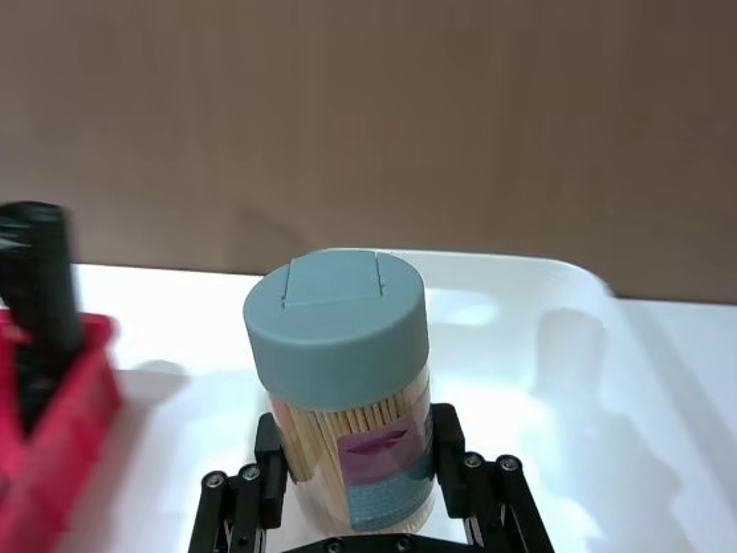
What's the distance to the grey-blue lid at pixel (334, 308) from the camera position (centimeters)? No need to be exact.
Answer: 12 cm
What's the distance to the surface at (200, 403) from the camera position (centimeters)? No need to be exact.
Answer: 40 cm
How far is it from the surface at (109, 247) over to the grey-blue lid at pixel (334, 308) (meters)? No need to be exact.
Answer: 0.48 m
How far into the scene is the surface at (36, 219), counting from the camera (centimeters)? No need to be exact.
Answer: 29 cm
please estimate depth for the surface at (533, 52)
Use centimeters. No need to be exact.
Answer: 39 cm
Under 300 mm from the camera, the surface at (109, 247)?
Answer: no
